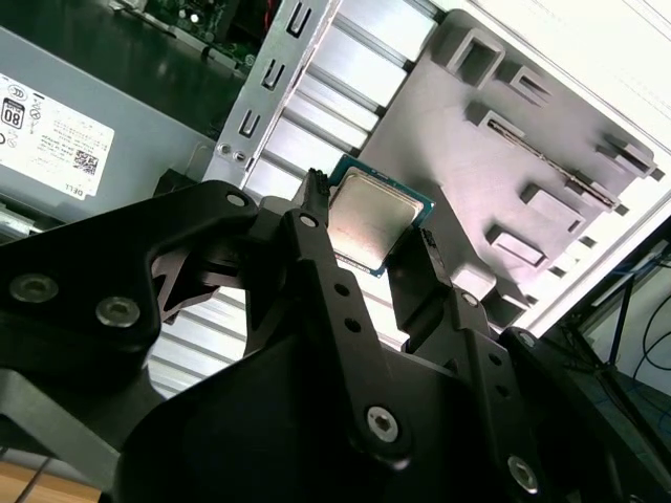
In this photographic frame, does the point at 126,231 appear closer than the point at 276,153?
Yes

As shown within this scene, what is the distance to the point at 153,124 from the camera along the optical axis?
0.186 meters

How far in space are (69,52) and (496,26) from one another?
303 mm

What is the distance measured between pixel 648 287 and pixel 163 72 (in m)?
1.499

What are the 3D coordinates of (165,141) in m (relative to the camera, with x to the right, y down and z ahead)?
(-0.078, -0.049, 0.190)

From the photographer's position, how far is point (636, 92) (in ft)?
1.064

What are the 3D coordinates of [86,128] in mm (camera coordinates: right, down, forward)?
(-113, -55, 187)

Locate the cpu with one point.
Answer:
(376, 222)

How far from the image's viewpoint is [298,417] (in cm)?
6.6

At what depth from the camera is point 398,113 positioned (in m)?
0.331

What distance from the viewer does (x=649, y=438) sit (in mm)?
1004

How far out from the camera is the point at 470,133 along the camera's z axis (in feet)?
1.110

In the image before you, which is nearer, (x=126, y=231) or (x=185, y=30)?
(x=126, y=231)

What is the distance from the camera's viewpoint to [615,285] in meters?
1.155

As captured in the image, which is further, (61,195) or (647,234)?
(647,234)

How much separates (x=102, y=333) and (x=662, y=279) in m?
1.594

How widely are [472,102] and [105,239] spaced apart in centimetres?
31.2

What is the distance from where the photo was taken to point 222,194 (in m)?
0.108
